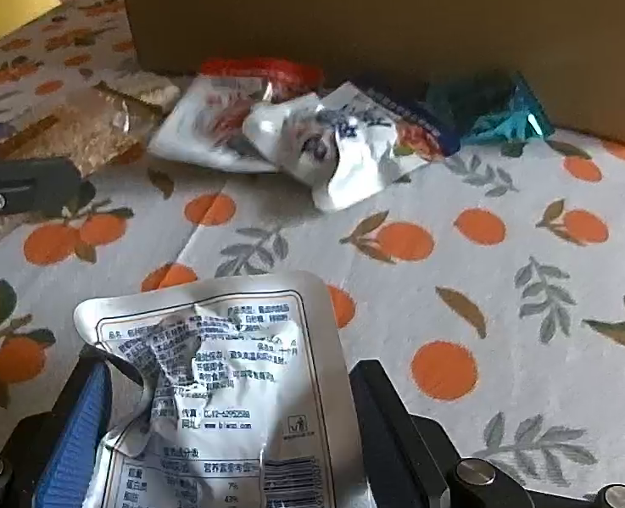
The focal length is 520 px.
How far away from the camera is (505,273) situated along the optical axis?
181mm

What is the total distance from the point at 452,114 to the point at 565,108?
0.211 ft

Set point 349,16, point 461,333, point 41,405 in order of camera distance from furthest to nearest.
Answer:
point 349,16
point 461,333
point 41,405

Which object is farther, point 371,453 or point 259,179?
point 259,179

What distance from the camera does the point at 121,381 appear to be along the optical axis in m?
0.109

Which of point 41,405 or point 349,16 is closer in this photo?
point 41,405

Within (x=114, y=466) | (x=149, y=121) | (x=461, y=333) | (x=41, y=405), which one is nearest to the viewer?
(x=114, y=466)

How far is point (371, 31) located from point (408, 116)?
50 millimetres

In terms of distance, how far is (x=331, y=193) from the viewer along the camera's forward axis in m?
0.196

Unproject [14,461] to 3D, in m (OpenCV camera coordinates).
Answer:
(-0.048, 0.036, 0.072)

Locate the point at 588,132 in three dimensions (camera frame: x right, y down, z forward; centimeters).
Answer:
(15.1, -6.2, 24.7)

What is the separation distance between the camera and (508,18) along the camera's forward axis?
0.219m

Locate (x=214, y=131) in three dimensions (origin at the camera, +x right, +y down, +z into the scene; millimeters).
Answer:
(-42, -53, 219)

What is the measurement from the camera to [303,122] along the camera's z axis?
21.3 cm

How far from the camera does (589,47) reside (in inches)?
8.46

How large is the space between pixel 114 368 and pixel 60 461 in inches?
1.37

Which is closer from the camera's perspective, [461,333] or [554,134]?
[461,333]

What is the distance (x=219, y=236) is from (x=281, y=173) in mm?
45

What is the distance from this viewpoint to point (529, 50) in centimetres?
22.7

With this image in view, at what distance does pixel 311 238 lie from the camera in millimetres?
194

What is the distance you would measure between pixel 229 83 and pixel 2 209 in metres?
0.140

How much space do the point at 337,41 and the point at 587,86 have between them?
0.133m

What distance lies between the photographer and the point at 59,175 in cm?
16.7
